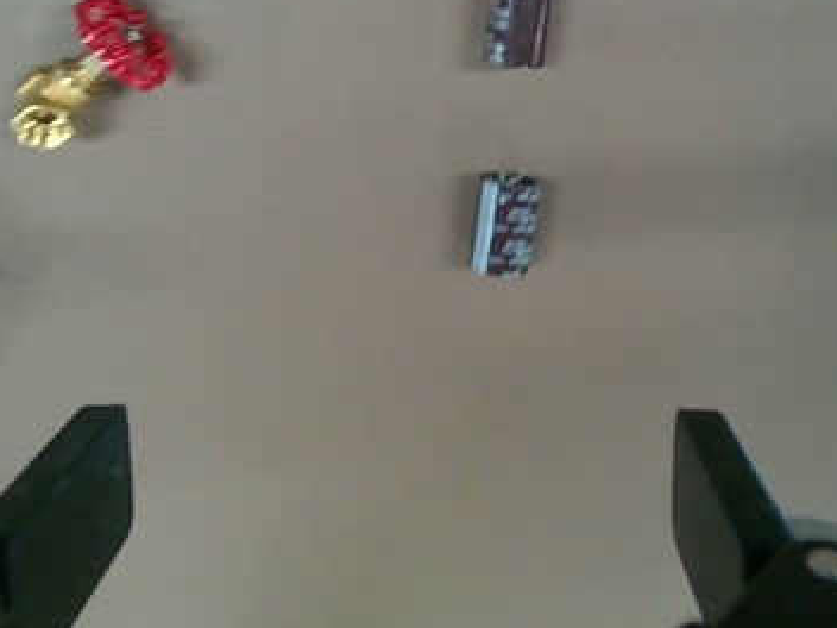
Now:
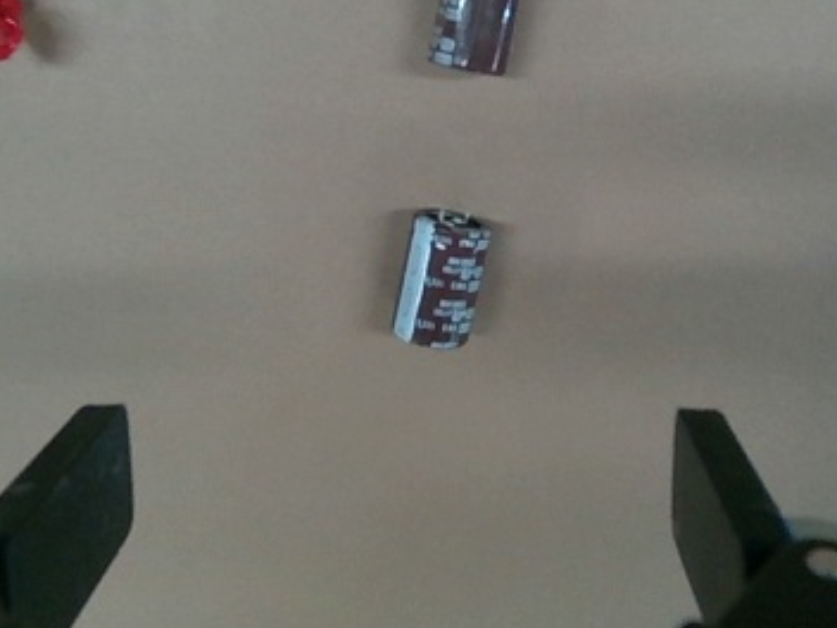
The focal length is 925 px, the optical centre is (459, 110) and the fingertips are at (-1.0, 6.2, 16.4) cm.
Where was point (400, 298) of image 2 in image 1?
[474, 243]
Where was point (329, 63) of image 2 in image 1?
[406, 66]
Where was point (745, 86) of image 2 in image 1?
[731, 58]
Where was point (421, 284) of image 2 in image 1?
[490, 231]
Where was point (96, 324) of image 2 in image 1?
[241, 280]
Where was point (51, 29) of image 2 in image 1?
[190, 57]
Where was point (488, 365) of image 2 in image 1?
[546, 284]
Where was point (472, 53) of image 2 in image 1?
[517, 53]
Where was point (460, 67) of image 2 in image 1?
[509, 64]
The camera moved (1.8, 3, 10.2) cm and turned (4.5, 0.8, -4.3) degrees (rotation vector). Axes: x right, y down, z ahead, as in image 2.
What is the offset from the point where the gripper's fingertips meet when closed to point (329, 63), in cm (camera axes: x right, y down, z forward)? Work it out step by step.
Same point in image 1: (406, 66)
Lens distortion: small
Without the rotation = (406, 66) rotated by (-4.5, -0.8, 4.3) degrees = (394, 134)
Disparity in y = 134 - 63 = 71 px
Pixels from centre = 134 - 110 = 24 px
Depth = (focal length * move down - pixels from centre * move ahead) / disparity = (925 * 3 - 24 * 10.2) / 71 = (2775 - 244.8) / 71 = 2530.2 / 71 = 35.6 cm
Right of the camera = (x - centre x) * depth / focal length = (329 - 459) * 35.6 / 925 = -5.0 cm
Down from the camera = (y - centre y) * depth / focal length = (63 - 110) * 35.6 / 925 = -1.8 cm
From the fingertips = (right, down, depth) - fingertips = (-5.0, -1.8, 35.6) - (-1.0, 6.2, 16.4) = (-4.0, -8.0, 19.2) cm
If I closed now, would that point be between the fingertips? no
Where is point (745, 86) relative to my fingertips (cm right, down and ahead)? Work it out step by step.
Same point in image 1: (731, 58)
Lens distortion: small
Without the rotation = (731, 58) rotated by (-4.5, -0.8, 4.3) degrees = (717, 151)
Disparity in y = 151 - 86 = 65 px
Pixels from centre = 151 - 110 = 41 px
Depth = (focal length * move down - pixels from centre * move ahead) / disparity = (925 * 3 - 41 * 10.2) / 65 = (2775 - 418.2) / 65 = 2356.8 / 65 = 36.3 cm
Right of the camera = (x - centre x) * depth / focal length = (745 - 459) * 36.3 / 925 = 11.2 cm
Down from the camera = (y - centre y) * depth / focal length = (86 - 110) * 36.3 / 925 = -0.9 cm
From the fingertips = (right, down, depth) - fingertips = (11.2, -0.9, 36.3) - (-1.0, 6.2, 16.4) = (12.2, -7.1, 19.9) cm
If I closed now, would that point be between the fingertips? no
